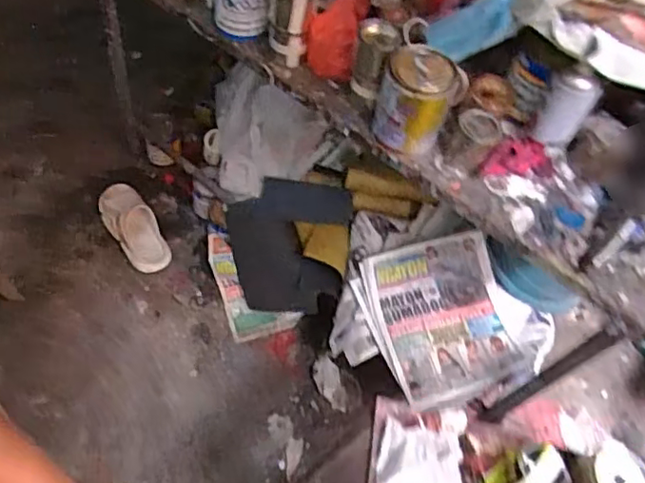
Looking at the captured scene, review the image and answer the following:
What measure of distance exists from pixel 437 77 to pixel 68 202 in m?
1.12

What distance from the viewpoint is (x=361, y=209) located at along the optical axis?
1.48 meters

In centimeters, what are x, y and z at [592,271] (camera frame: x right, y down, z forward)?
(37.6, 3.7, 90.1)

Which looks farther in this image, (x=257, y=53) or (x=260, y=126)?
(x=260, y=126)

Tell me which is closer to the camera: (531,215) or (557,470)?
(557,470)

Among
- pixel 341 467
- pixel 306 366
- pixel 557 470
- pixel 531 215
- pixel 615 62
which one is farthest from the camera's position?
pixel 306 366

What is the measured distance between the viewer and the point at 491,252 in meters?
1.40

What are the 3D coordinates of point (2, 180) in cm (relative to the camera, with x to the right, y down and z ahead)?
(-95.8, -18.0, 165.6)

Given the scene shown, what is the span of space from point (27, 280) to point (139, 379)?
1.307 ft

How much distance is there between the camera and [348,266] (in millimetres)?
1370

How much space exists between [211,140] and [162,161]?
8.66 inches

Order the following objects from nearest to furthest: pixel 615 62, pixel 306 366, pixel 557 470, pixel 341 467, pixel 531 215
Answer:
pixel 557 470 < pixel 615 62 < pixel 531 215 < pixel 341 467 < pixel 306 366

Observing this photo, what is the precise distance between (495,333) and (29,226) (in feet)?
4.01

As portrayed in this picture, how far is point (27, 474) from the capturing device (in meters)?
0.38

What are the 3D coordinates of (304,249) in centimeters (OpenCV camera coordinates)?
(-4.5, 1.5, 138.8)

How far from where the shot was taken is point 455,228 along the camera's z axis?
4.595 feet

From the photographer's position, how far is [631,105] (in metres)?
1.05

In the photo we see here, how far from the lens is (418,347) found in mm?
1323

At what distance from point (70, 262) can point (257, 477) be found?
0.71m

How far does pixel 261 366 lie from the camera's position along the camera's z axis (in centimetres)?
153.0

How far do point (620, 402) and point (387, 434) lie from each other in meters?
1.10

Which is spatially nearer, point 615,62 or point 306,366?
point 615,62

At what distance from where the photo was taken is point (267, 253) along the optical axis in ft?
4.94
